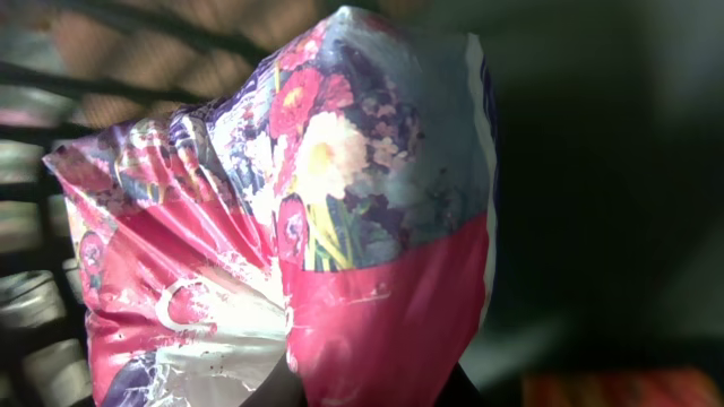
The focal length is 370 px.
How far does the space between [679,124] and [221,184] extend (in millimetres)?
150

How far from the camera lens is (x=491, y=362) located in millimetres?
166

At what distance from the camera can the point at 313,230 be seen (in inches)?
2.79

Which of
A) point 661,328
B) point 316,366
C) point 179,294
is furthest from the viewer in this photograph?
point 661,328

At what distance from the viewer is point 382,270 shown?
68 mm

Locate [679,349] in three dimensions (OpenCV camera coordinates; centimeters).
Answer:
(11.4, 5.3, 13.1)

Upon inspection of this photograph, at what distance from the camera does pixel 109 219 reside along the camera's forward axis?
0.371 feet

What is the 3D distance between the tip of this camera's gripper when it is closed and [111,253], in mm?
82

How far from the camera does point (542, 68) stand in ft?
0.454

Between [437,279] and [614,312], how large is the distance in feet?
0.361

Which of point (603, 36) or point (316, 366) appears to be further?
point (603, 36)

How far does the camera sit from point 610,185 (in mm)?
134

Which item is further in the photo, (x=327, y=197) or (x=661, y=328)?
(x=661, y=328)

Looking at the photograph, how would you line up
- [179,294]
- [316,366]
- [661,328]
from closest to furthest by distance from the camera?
[316,366]
[179,294]
[661,328]

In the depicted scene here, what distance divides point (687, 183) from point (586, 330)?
65 millimetres

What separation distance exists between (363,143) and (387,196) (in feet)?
0.036

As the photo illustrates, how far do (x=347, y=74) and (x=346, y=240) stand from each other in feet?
0.107

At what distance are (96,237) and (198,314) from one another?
4.1 cm

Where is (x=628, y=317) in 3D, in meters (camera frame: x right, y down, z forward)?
(0.100, 0.043, 0.137)

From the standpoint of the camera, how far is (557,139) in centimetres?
14.0

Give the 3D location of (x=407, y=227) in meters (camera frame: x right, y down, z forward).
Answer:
(0.008, 0.004, 0.070)

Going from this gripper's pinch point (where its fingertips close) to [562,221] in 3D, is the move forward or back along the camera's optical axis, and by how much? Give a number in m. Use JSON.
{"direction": "forward", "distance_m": 0.048}

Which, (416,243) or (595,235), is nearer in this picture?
(416,243)

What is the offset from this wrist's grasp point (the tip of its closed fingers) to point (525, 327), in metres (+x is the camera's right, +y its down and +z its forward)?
(0.070, 0.019, 0.061)

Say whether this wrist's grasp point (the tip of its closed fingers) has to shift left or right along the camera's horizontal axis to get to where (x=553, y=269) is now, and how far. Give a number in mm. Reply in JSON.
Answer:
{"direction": "right", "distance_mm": 77}

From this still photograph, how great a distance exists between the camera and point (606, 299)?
0.459 feet

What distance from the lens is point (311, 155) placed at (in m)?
0.071
